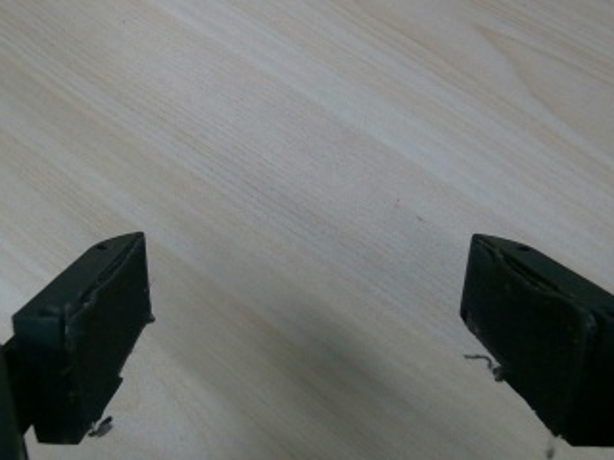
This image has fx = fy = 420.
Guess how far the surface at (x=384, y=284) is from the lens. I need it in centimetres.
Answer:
15.2 cm
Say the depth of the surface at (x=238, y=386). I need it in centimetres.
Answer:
13.9 cm
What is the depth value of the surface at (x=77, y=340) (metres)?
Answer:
0.064 m
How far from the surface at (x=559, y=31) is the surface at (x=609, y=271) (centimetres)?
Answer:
10.2 cm
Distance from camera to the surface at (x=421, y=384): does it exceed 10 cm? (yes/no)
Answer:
yes
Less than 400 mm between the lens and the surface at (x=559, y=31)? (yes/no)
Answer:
yes
